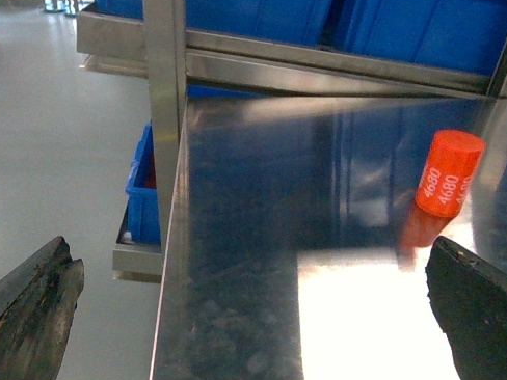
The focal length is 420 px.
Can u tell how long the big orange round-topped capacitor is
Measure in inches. 3.6
